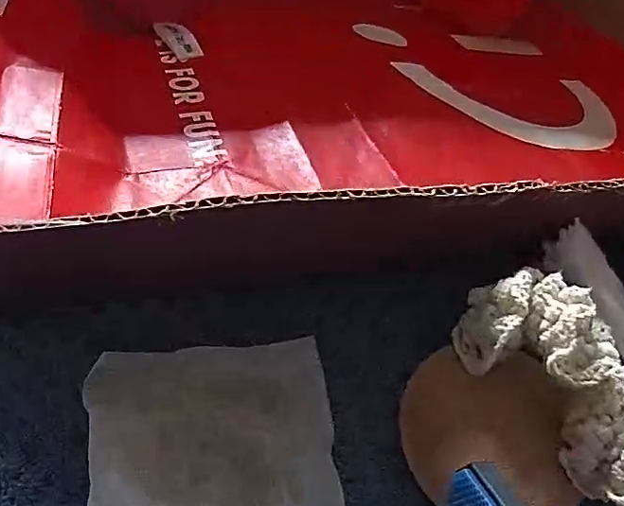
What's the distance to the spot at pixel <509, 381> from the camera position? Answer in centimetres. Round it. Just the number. 14
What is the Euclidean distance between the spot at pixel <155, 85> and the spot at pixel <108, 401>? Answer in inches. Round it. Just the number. 6
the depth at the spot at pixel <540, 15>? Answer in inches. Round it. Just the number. 15
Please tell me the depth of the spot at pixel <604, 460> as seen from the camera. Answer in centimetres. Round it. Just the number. 12
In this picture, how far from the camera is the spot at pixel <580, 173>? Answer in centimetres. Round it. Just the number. 24
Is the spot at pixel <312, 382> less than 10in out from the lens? yes
